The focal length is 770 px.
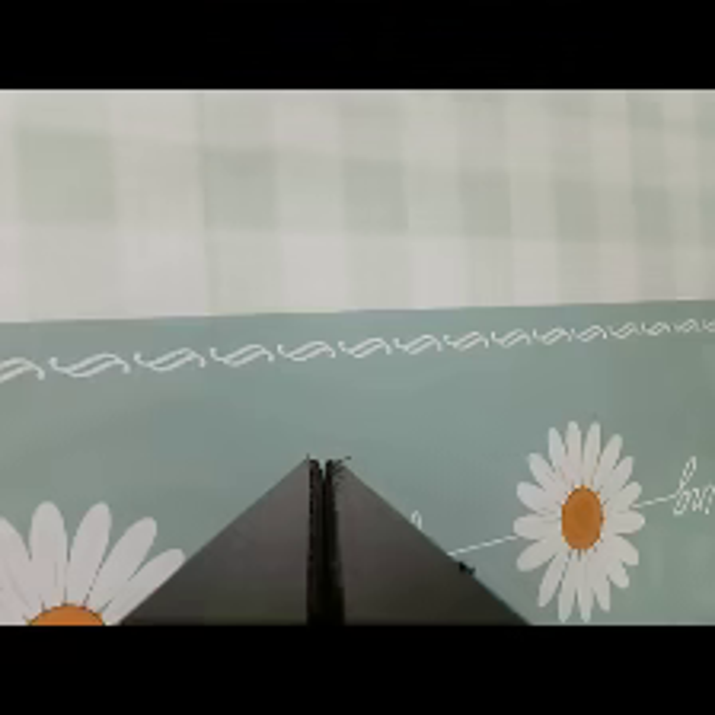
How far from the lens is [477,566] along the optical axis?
0.425m

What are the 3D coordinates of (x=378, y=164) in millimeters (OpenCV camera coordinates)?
(23, -107, 397)

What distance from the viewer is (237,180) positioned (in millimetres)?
353

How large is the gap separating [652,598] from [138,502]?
36.0 centimetres

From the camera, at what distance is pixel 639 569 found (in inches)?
19.72

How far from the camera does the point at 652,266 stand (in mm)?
522

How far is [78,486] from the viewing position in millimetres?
308

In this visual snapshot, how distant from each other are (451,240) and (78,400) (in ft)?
0.720

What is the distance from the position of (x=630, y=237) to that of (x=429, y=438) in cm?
21.7

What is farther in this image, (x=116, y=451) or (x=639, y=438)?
(x=639, y=438)

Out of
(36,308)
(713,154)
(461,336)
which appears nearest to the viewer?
(36,308)

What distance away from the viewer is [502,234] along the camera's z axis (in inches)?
17.51

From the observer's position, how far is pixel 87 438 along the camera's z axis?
0.311 m

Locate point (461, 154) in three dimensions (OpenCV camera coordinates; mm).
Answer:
(72, -121, 429)

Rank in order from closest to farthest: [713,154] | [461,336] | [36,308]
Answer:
[36,308], [461,336], [713,154]

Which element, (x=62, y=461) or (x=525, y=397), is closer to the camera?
(x=62, y=461)

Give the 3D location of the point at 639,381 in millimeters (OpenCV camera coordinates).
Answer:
(204, 8, 509)

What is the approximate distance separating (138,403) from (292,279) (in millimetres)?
95

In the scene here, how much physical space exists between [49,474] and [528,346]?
0.278m

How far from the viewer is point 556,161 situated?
18.60 inches

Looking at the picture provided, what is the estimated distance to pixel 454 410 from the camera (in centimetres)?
41.9

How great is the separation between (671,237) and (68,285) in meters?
0.415
